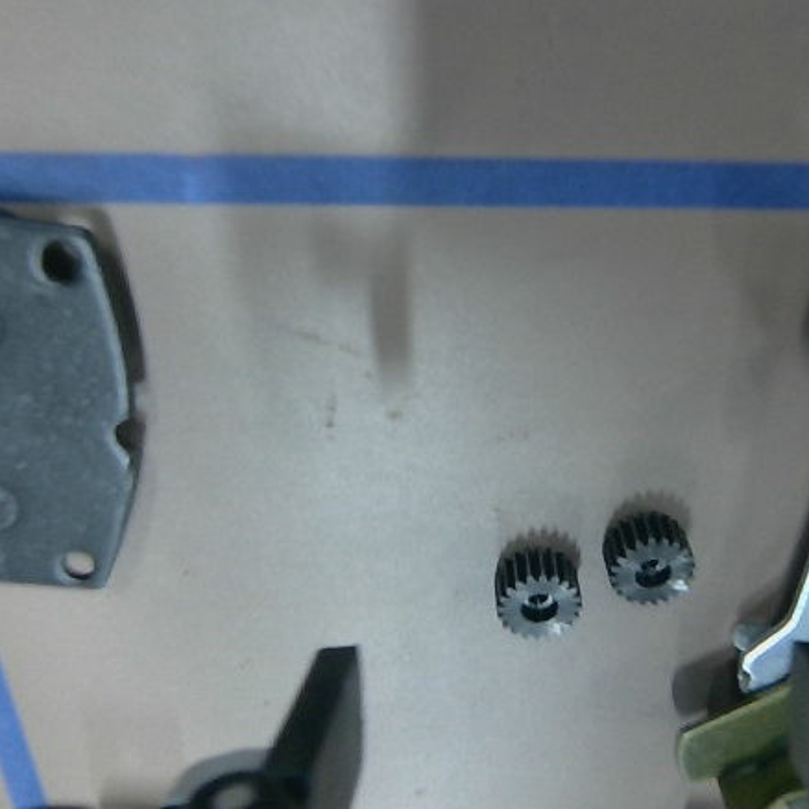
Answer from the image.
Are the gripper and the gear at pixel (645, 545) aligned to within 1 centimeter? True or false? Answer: false
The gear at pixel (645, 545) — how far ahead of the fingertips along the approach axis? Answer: approx. 0.048 meters
